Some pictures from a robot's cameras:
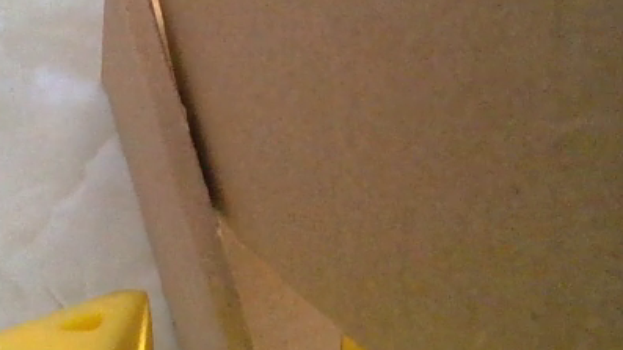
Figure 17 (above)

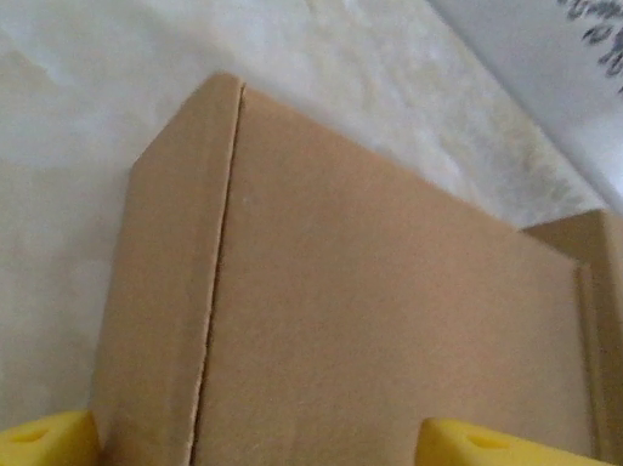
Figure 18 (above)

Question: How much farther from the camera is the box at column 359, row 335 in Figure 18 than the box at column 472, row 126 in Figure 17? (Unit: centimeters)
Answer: 5.5 centimetres

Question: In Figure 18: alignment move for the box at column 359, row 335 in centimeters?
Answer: right by 2.2 centimetres and up by 1.4 centimetres

